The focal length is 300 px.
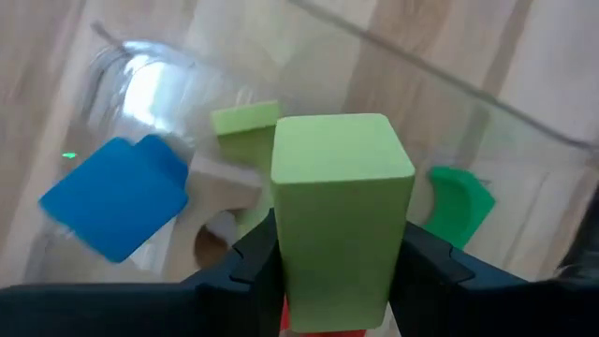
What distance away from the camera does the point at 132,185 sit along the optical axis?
100 mm

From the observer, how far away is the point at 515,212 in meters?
0.22

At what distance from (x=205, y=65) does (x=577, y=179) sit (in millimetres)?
285

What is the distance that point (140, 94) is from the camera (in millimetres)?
145

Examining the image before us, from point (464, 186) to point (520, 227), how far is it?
10.0cm

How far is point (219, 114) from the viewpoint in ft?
0.43

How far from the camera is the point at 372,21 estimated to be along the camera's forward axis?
0.565ft

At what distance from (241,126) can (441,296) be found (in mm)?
99

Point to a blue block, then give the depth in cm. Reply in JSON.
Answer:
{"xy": [113, 197], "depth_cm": 9.8}

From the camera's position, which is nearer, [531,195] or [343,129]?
[343,129]

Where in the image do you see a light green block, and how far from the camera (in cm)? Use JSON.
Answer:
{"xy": [342, 200], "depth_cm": 6.6}

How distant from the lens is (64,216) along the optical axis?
0.09 m

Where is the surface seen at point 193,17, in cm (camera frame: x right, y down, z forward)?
(-5.3, -7.5, 14.7)

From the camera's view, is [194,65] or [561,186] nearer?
[194,65]

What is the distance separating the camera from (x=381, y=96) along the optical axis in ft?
0.59

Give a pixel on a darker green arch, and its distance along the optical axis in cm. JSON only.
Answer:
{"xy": [458, 200], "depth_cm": 17.6}

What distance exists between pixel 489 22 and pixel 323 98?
0.12 m

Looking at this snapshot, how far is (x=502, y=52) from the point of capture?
0.656ft

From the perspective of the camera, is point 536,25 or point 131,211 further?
point 536,25

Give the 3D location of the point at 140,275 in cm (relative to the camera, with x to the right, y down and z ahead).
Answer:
(-8.4, 5.4, 15.7)
